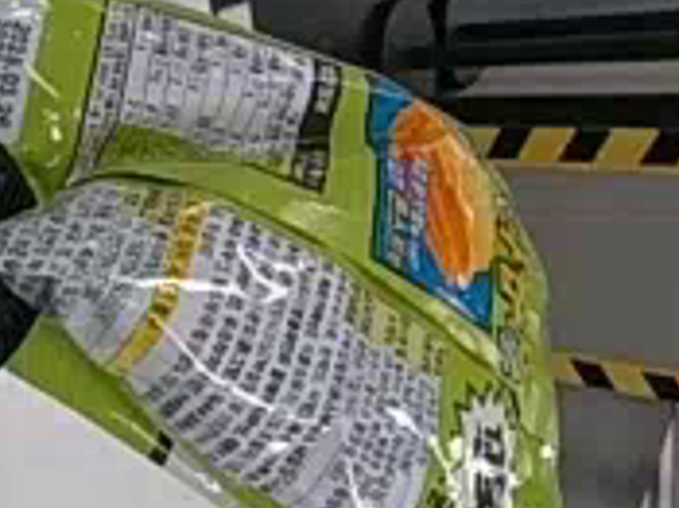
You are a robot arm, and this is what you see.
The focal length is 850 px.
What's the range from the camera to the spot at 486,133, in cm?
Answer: 216.7
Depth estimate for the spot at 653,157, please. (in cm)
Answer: 197.0
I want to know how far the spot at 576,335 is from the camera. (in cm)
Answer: 224.4
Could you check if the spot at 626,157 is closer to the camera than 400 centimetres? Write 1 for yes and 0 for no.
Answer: 1
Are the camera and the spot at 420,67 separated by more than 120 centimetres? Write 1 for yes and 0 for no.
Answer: 1
